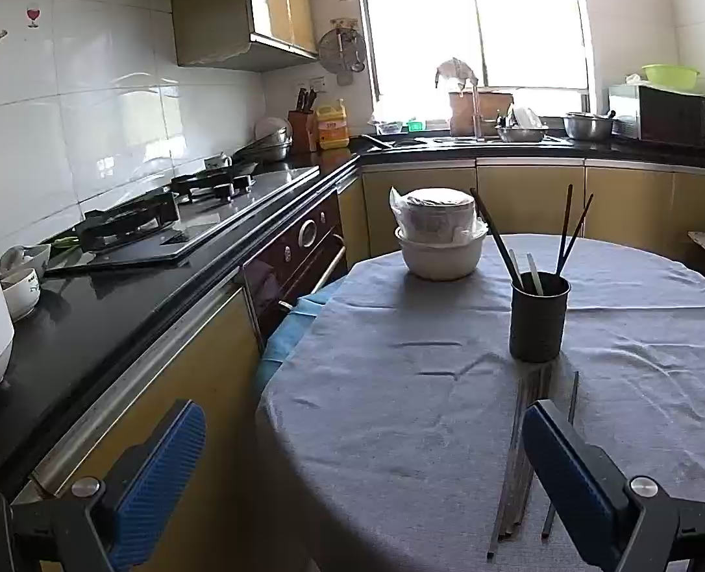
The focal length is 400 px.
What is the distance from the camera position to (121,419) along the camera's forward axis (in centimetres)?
33.6

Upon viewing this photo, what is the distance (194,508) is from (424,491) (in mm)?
298

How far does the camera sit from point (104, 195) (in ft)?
3.043

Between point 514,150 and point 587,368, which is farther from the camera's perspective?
point 514,150

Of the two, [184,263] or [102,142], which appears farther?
[102,142]

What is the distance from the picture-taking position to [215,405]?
0.504 m

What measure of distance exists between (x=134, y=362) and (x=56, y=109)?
2.661 feet

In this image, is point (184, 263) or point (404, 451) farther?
point (184, 263)

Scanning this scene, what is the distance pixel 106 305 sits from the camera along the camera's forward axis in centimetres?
42.4

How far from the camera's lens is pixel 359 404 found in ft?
1.543

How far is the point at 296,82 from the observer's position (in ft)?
6.030

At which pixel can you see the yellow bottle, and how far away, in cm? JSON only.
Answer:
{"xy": [333, 126], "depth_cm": 183.6}

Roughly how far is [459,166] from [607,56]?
115.3 cm

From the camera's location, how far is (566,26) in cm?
149.5

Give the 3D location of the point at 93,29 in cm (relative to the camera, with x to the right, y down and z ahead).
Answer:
(-73.9, -73.2, 77.7)

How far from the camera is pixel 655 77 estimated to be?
3.988 ft

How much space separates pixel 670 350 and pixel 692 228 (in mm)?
1247

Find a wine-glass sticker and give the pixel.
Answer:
(32, 17)

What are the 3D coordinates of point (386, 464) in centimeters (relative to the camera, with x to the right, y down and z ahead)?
(3.4, 18.3, 37.9)
